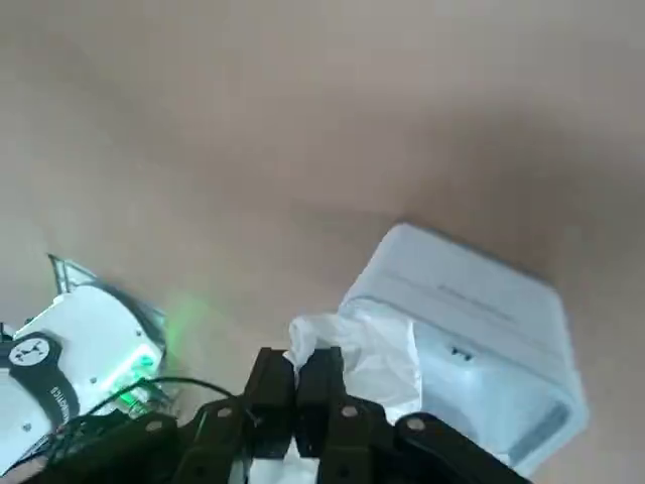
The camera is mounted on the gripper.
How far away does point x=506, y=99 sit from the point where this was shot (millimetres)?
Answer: 253 millimetres.
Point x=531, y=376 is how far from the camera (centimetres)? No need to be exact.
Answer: 22 centimetres.
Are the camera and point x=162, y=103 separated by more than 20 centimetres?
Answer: Yes.
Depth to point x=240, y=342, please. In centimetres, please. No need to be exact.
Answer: 48 centimetres.
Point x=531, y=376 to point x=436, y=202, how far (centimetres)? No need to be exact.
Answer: 14 centimetres.
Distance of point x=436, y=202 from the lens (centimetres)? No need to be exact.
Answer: 30 centimetres.
